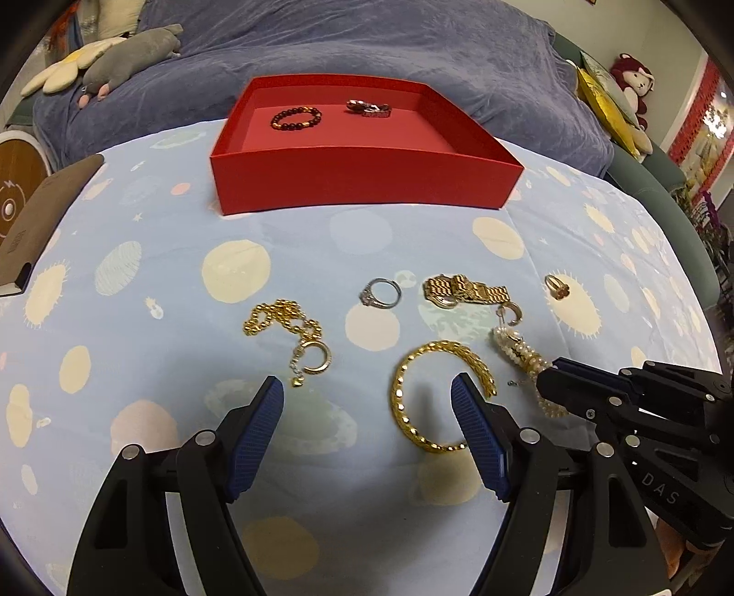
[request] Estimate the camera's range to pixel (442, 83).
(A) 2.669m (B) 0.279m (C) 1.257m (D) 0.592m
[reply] (D) 0.592m
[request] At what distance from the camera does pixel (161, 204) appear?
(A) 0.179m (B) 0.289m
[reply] (A) 0.179m
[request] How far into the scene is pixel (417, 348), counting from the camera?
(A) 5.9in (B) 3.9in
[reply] (A) 5.9in
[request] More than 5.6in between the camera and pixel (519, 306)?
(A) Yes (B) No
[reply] (A) Yes
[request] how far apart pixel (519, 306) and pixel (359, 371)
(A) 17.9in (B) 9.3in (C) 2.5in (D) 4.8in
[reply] (D) 4.8in
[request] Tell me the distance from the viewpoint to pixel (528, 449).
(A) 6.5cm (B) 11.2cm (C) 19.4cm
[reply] (A) 6.5cm
